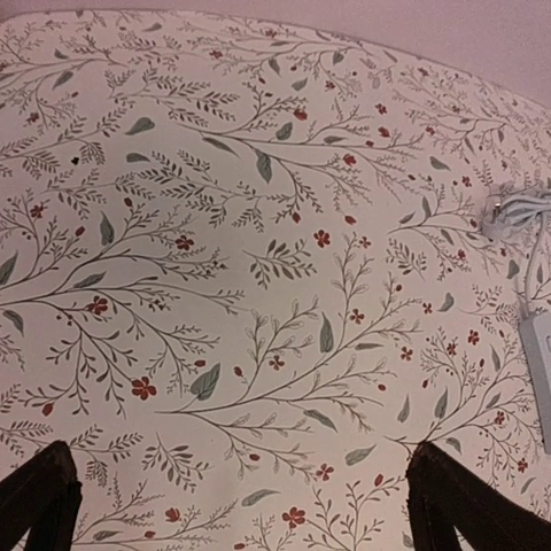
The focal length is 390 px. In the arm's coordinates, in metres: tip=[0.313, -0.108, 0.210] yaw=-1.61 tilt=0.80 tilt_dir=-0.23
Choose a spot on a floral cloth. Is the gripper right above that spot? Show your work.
Floral cloth: pixel (204, 264)
Going straight down, the gripper lands at: (189, 426)
Gap right in the picture ~ 0.009 m
Gap up in the picture ~ 0.133 m
Picture right, in the arm's axes = (cos(yaw), sin(yaw)) = (cos(-1.61), sin(-1.61)) = (-0.039, -0.999)
Picture up, in the arm's axes = (-sin(yaw), cos(yaw)) = (0.999, -0.039)
Move = gap right * picture right + gap up * picture up = 0.009 * (-0.039, -0.999) + 0.133 * (0.999, -0.039) = (0.133, -0.014) m
Target = tip + move = (0.313, -0.108) + (0.133, -0.014) = (0.446, -0.122) m
Distance to move = sqrt(0.133**2 + (-0.014)**2) = 0.134 m
Lined up (within 0.02 m)? 0.134 >= 0.02, so no
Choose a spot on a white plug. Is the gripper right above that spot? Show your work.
White plug: pixel (538, 335)
Going straight down, the gripper lands at: (189, 426)
Gap right in the picture ~ 0.377 m
Gap up in the picture ~ 0.068 m
Picture right, in the arm's axes = (cos(yaw), sin(yaw)) = (cos(-1.61), sin(-1.61)) = (-0.039, -0.999)
Picture up, in the arm's axes = (-sin(yaw), cos(yaw)) = (0.999, -0.039)
Move = gap right * picture right + gap up * picture up = 0.377 * (-0.039, -0.999) + 0.068 * (0.999, -0.039) = (0.053, -0.379) m
Target = tip + move = (0.313, -0.108) + (0.053, -0.379) = (0.366, -0.487) m
Distance to move = sqrt(0.053**2 + (-0.379)**2) = 0.383 m
Lined up (within 0.02 m)? 0.383 >= 0.02, so no
